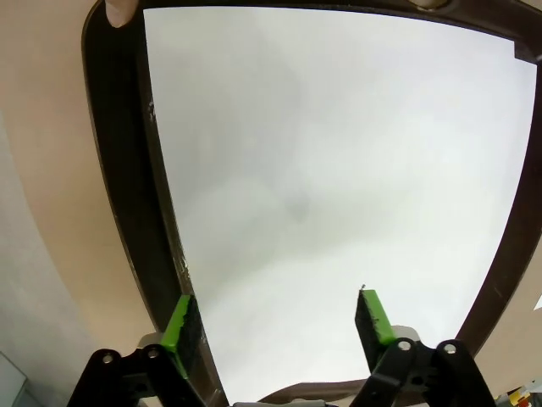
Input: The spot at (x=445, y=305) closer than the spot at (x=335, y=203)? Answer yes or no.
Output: No.
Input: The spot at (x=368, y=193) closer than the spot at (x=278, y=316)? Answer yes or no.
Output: Yes.
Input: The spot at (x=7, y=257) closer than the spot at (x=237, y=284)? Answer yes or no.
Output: No.
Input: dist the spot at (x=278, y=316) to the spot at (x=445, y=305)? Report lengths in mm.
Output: 145 mm.
